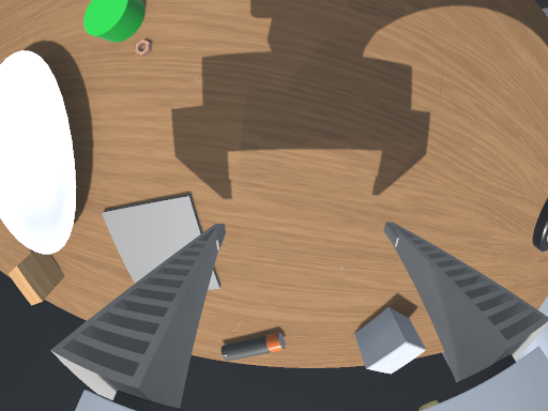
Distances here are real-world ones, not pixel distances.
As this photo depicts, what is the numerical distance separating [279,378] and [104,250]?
0.58 metres

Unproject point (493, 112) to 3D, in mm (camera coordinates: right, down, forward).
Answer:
(191, -80, 129)

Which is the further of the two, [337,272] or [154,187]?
[337,272]

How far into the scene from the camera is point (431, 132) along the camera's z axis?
0.455 ft

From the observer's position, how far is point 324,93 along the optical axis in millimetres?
130

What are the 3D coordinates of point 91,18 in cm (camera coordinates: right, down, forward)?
(-11.3, -11.6, 8.1)

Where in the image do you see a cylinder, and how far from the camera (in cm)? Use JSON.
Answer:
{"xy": [113, 18], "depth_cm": 8.4}

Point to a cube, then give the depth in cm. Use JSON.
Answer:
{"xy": [36, 276], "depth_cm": 14.8}

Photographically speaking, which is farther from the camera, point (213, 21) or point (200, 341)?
point (200, 341)

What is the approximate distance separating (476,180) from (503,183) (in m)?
0.05

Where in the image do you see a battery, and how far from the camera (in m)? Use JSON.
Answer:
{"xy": [254, 347], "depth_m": 0.200}

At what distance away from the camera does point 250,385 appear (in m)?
0.49

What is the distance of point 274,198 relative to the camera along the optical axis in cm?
15.6

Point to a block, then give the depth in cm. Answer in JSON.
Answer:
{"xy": [389, 341], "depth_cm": 17.5}

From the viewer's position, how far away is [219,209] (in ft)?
0.52

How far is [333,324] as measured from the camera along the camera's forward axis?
8.26 inches

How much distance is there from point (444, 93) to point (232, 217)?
18.1 cm

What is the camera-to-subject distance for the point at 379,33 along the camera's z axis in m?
0.11

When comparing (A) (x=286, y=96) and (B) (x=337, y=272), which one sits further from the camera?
(B) (x=337, y=272)

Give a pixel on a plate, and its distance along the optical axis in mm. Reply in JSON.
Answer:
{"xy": [35, 155], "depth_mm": 130}

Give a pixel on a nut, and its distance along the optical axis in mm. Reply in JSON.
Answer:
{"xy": [146, 50], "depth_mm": 110}

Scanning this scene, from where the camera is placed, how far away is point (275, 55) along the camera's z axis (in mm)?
120

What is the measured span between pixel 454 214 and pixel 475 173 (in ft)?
0.14
